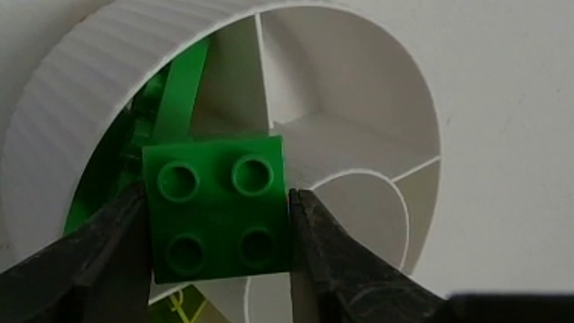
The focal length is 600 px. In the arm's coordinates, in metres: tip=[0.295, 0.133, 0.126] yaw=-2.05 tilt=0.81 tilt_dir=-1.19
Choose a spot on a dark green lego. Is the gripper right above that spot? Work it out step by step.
Dark green lego: at (216, 193)
Where the gripper would land: (222, 201)
Error right in the image: about -0.010 m
Error up in the image: about 0.009 m
Image right, in the arm's axes = (cos(yaw), sin(yaw)) = (cos(-2.05), sin(-2.05)) = (-0.461, -0.887)
Image up, in the arm's axes = (-sin(yaw), cos(yaw)) = (0.887, -0.461)
Move = error right * image right + error up * image up = -0.010 * (-0.461, -0.887) + 0.009 * (0.887, -0.461) = (0.013, 0.005) m
Target = tip + move = (0.295, 0.133) + (0.013, 0.005) = (0.308, 0.138) m
Distance to move = sqrt(0.013^2 + 0.005^2) = 0.014 m
Lined up (within 0.02 m)? 0.014 < 0.02, so yes
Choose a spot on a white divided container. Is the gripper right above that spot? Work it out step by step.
White divided container: at (302, 68)
Where the gripper would land: (222, 201)
Error right in the image: about 0.087 m
Error up in the image: about 0.011 m
Image right, in the arm's axes = (cos(yaw), sin(yaw)) = (cos(-2.05), sin(-2.05)) = (-0.461, -0.887)
Image up, in the arm's axes = (-sin(yaw), cos(yaw)) = (0.887, -0.461)
Move = error right * image right + error up * image up = 0.087 * (-0.461, -0.887) + 0.011 * (0.887, -0.461) = (-0.030, -0.082) m
Target = tip + move = (0.295, 0.133) + (-0.030, -0.082) = (0.265, 0.051) m
Distance to move = sqrt((-0.030)^2 + (-0.082)^2) = 0.087 m
Lined up (within 0.02 m)? 0.087 >= 0.02, so no
